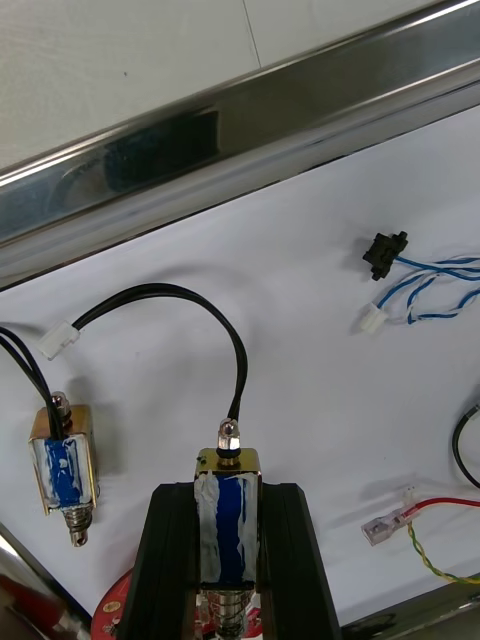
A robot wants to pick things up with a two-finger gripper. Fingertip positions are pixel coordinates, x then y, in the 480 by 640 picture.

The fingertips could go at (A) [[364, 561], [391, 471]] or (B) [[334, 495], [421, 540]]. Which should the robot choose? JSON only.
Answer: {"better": "A", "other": "blocked"}

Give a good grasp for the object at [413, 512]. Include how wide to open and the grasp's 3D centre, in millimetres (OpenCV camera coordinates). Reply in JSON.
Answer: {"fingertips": [[377, 563], [384, 469]], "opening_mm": 54, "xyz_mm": [61, 85, 158]}

